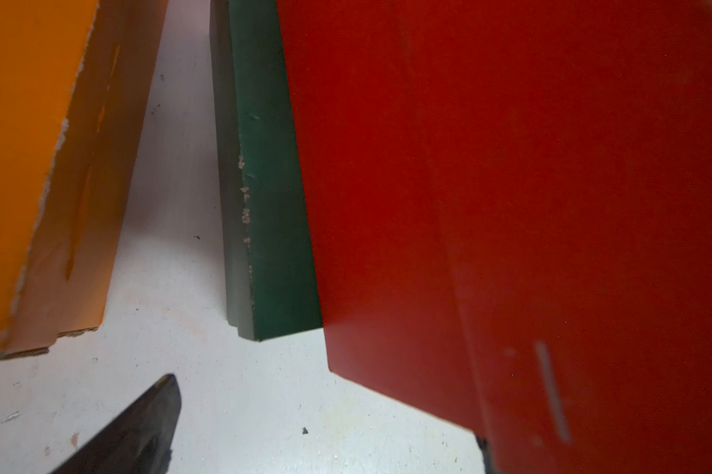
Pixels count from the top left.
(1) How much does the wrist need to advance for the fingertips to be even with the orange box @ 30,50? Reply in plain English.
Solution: To be level with the orange box @ 30,50, the gripper must still advance 2.4 in.
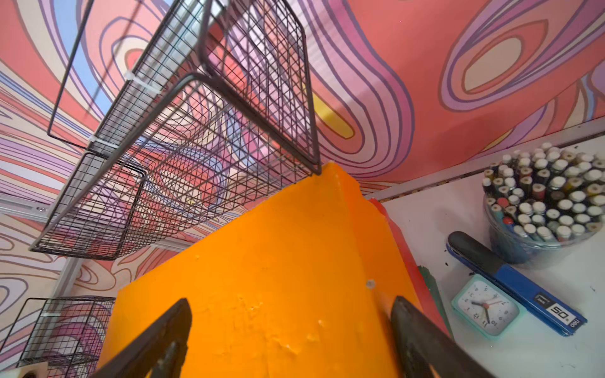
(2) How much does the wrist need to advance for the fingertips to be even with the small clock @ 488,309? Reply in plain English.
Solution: To be level with the small clock @ 488,309, the gripper must still advance 5.3 in.
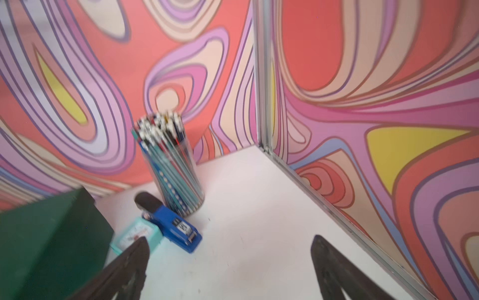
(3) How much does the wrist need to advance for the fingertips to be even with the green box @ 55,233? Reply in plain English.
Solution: To be level with the green box @ 55,233, the gripper must still advance 3.1 in.
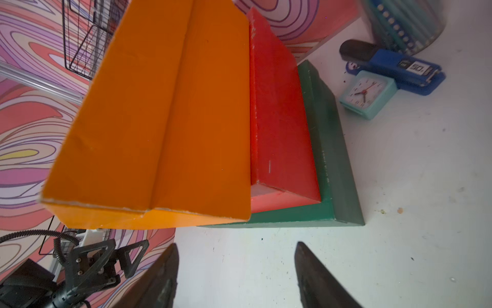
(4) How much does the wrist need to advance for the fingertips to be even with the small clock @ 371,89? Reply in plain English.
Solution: To be level with the small clock @ 371,89, the gripper must still advance 9.7 in.
